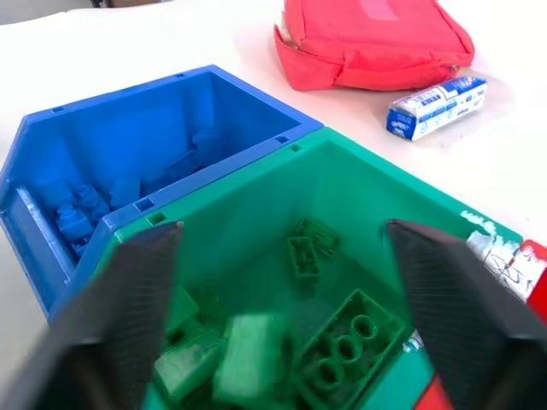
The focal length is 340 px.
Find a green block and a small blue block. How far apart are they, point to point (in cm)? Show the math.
Green block: pixel (251, 376), depth ≈ 14.5 cm
Small blue block: pixel (124, 194), depth ≈ 24.5 cm
Gap in the image plane ≈ 12.7 cm
Depth gap = 24.5 − 14.5 = 10.0 cm
Straight-line distance = √(gap in the image plane² + depth gap²) = √(12.7² + 10.0²) = 16.2 cm
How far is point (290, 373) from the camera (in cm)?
15.6
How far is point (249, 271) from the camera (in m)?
0.21
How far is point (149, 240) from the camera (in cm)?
8.3
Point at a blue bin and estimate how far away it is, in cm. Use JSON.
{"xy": [149, 143], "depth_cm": 25.4}
